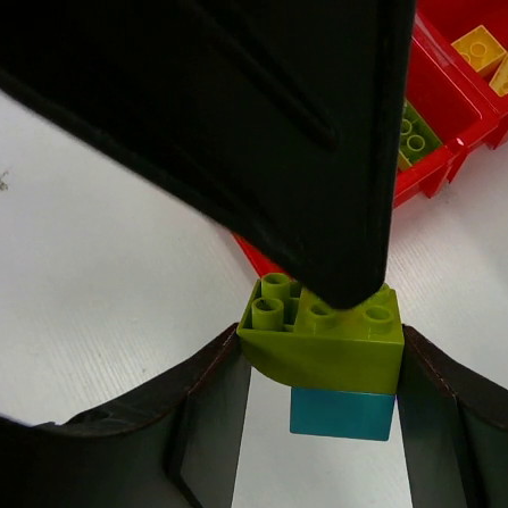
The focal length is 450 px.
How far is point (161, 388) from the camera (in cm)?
9.1
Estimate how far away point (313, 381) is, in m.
0.132
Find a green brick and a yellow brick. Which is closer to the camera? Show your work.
Green brick: pixel (326, 349), depth ≈ 12.7 cm
Yellow brick: pixel (480, 48), depth ≈ 34.9 cm
Comparison: 12.7 < 34.9
Closer: green brick
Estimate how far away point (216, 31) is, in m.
0.058
